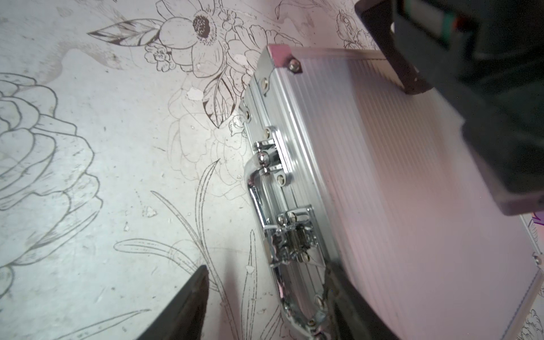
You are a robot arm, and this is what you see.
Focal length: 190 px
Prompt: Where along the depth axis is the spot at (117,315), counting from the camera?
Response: Around 10.4 centimeters.

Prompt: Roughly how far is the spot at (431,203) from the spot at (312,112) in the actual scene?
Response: Roughly 9.9 centimeters in a straight line.

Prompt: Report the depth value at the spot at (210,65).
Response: Roughly 16.5 centimeters from the viewpoint.

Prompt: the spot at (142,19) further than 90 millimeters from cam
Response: yes

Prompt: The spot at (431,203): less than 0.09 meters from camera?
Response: no

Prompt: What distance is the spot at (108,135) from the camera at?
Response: It's about 12.3 centimeters away.

